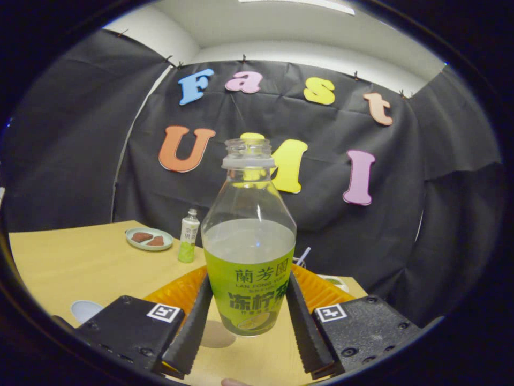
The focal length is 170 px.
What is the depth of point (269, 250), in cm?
9.3
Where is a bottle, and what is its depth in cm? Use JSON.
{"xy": [249, 227], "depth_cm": 9.5}
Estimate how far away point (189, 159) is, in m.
0.833
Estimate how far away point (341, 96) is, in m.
0.728
